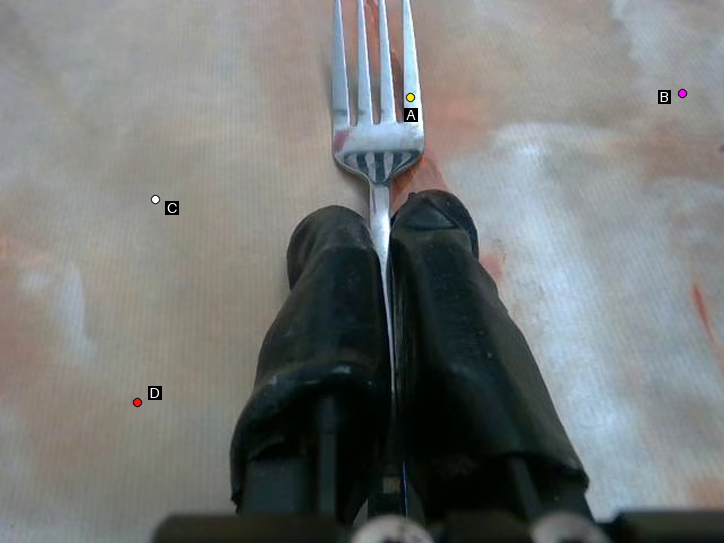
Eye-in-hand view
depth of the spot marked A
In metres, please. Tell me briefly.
0.117 m from the camera.
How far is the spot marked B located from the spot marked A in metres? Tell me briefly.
Just about 0.070 m.
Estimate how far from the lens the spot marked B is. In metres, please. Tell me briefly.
The spot marked B sits about 0.118 m away.
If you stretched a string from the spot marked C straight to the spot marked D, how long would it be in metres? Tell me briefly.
approx 0.049 m
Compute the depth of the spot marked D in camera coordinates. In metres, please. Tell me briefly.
0.091 m.
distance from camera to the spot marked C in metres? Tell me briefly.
Looks like 0.113 m.
